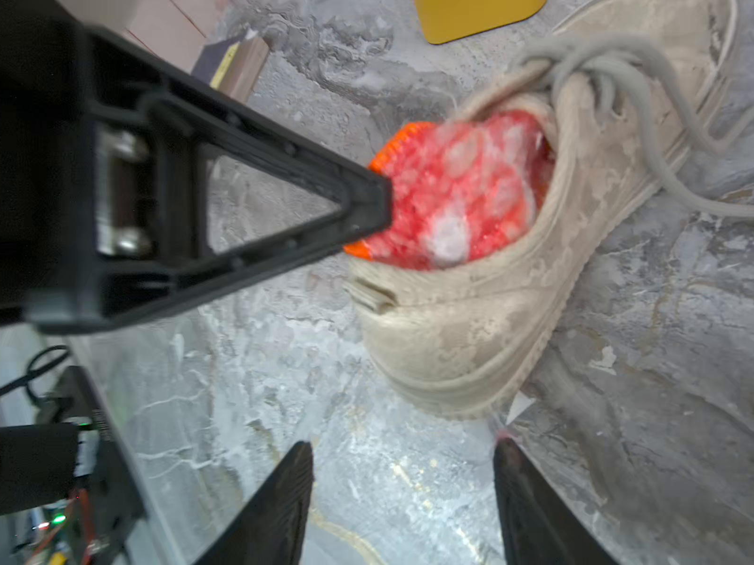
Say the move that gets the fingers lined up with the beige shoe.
2 cm to the right, then 3 cm up
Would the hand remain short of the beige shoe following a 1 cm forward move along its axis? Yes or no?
Yes
